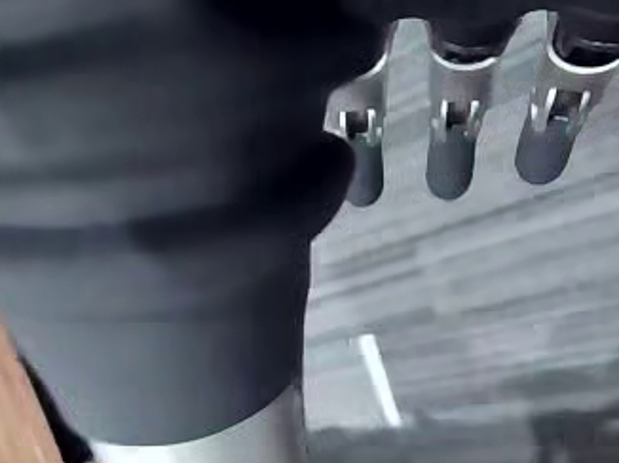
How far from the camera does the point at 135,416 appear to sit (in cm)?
6.4

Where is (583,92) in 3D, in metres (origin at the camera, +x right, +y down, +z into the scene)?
(0.067, -0.034, 0.141)

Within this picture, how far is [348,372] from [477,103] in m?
0.591

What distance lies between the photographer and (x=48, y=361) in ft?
0.217

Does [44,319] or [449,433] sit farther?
[449,433]

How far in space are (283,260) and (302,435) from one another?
27 mm

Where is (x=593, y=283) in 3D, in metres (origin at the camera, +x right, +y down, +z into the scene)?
(0.286, 0.051, 0.551)

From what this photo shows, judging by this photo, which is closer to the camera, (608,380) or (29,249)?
(29,249)

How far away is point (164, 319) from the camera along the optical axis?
60mm

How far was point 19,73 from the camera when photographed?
0.051 m

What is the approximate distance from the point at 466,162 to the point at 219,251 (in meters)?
0.156

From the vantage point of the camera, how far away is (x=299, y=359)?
2.98 inches

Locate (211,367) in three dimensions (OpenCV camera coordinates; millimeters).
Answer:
(-11, 15, 63)

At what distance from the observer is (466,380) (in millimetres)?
634

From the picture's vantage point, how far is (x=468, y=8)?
3.56 inches

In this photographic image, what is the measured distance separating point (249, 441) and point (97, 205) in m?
0.032

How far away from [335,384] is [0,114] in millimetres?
715

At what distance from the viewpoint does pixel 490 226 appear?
0.603 m

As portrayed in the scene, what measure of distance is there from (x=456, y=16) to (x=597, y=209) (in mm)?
521

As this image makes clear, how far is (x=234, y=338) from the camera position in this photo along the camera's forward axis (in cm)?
6.3

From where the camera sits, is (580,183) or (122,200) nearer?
(122,200)
